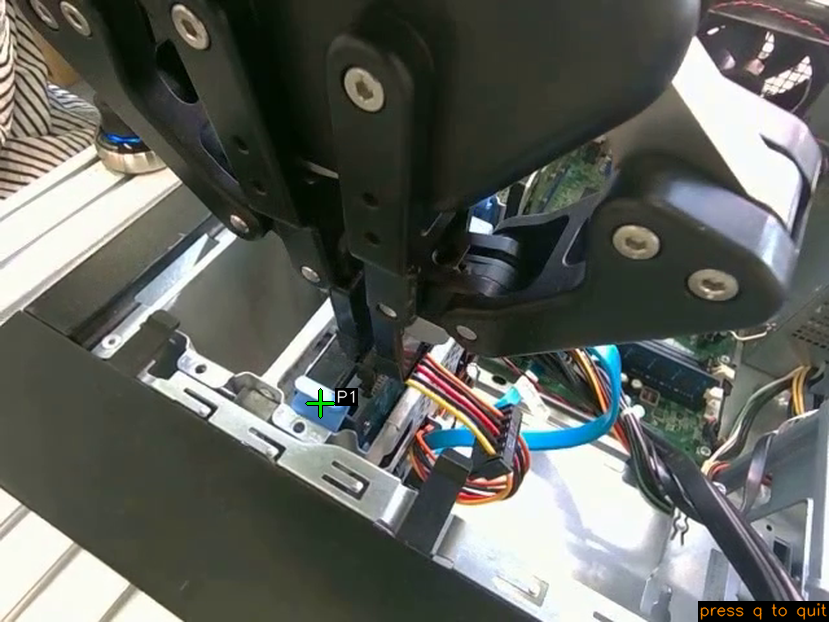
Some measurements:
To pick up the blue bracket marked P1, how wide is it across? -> 1.0cm
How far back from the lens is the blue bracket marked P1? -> 14.5cm
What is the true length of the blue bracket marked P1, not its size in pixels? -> 1.7cm
